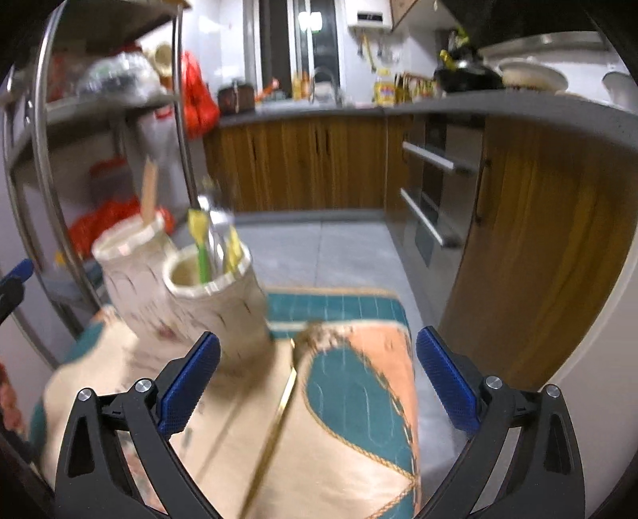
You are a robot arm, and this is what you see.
straight-line distance the gold utensil @ (x=275, y=422) to the cloth-covered table @ (x=359, y=399): 2.8 inches
the surface at (x=143, y=302) observed depth: 6.9 inches
real distance the surface at (x=143, y=302) to the surface at (x=369, y=292): 10.0 inches
depth at the gold utensil @ (x=275, y=422): 6.6 inches
